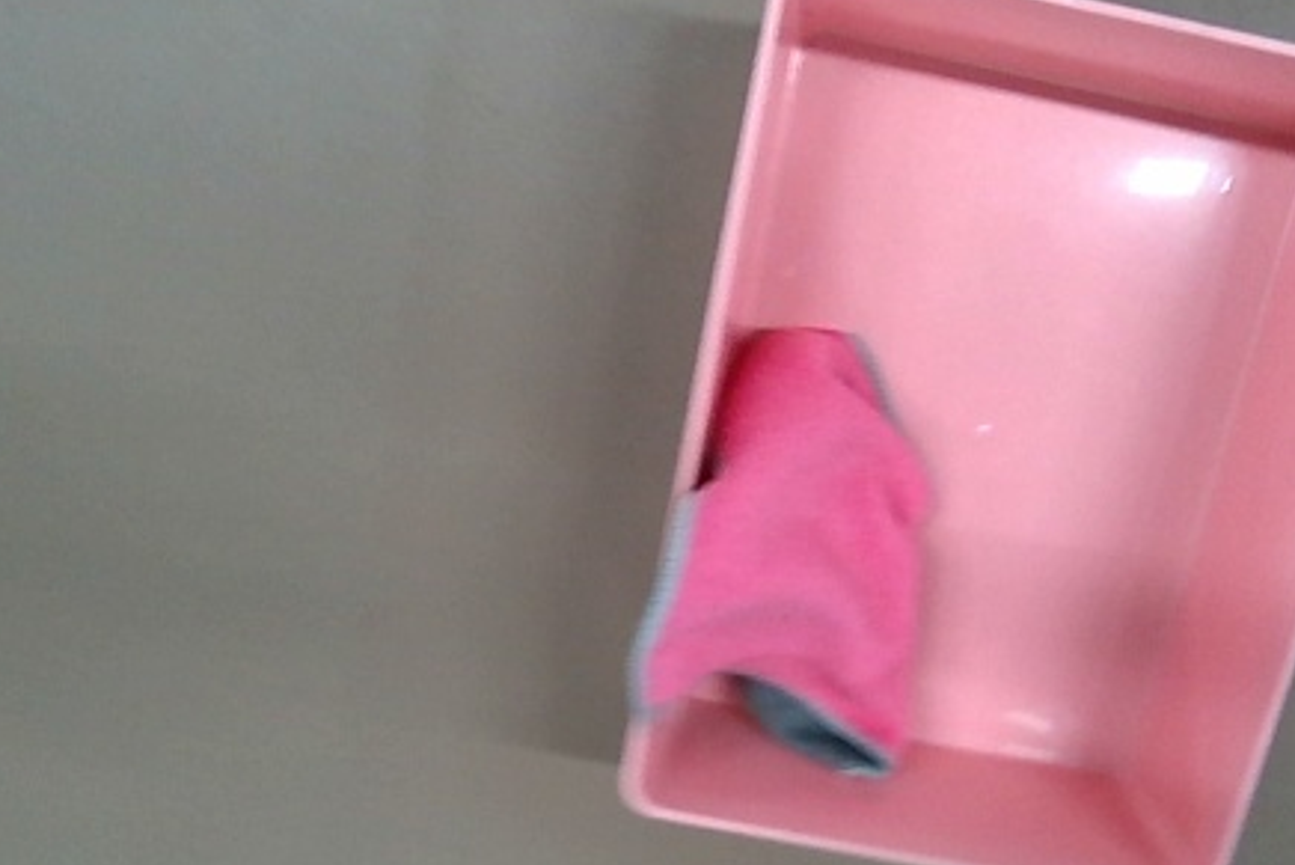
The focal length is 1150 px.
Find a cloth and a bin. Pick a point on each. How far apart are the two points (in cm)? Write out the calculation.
Cloth: at (803, 566), depth ≈ 44.8 cm
Bin: at (1118, 325), depth ≈ 50.2 cm
Offset across the image ≈ 17.4 cm
Depth offset = 50.2 − 44.8 = 5.4 cm
Straight-line distance = √(offset across the image² + depth offset²) = √(17.4² + 5.4²) = 18.2 cm
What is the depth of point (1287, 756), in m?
0.550
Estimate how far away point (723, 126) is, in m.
0.482
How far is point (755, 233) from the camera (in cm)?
49.1
